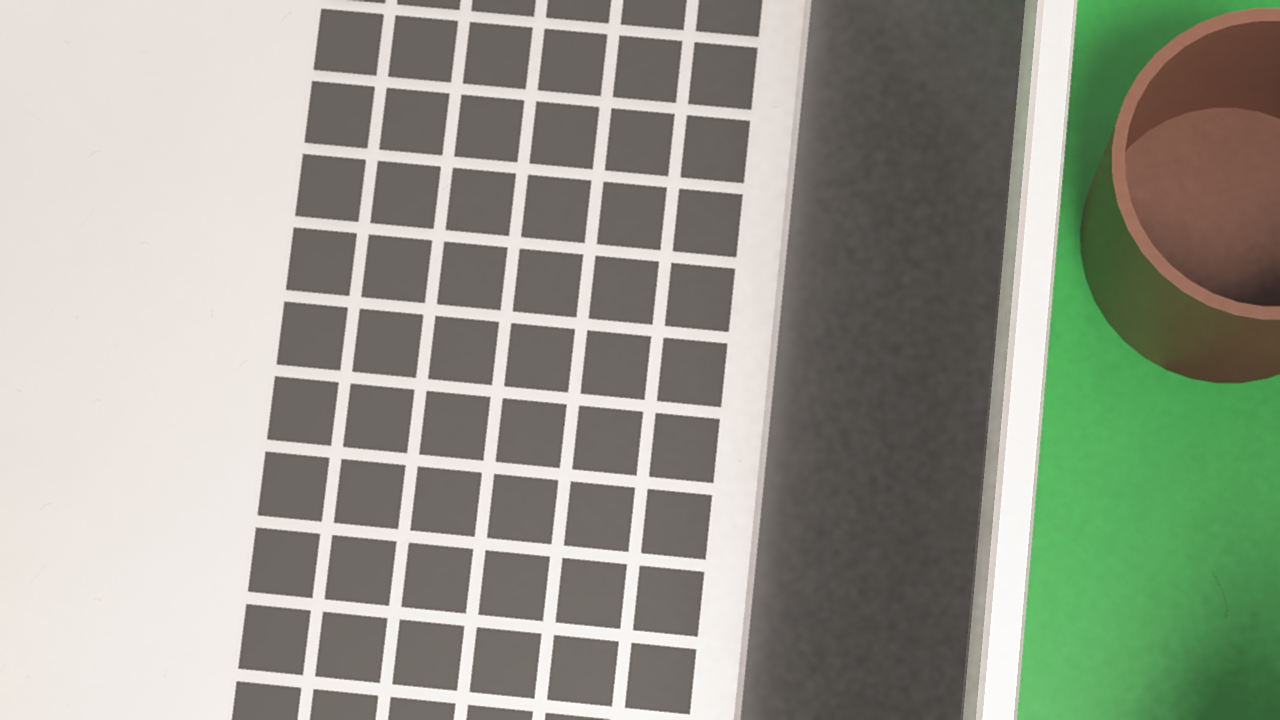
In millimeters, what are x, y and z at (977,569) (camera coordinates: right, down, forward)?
(64, 40, 638)

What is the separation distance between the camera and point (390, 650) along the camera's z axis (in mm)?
820

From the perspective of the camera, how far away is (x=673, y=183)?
0.838 m

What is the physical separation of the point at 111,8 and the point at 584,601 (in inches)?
7.64

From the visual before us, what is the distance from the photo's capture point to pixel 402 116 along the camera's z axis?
843 millimetres

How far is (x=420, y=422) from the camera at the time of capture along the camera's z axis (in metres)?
0.830

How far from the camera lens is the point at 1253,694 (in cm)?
82.1

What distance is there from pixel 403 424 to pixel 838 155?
130 mm

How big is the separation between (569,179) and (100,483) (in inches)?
5.46

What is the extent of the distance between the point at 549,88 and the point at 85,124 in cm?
11.8

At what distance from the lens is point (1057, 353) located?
33.01 inches

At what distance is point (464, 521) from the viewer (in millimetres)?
824

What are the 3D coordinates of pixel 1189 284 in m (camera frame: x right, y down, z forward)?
(0.124, -0.017, 0.757)

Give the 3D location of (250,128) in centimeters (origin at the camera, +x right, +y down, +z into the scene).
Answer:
(-9.8, -5.8, 84.5)

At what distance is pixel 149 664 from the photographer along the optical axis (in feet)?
2.694

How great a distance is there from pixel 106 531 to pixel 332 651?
64 millimetres

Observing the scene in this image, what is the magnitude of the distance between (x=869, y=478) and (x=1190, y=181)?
0.165 meters

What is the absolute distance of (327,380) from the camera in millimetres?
832
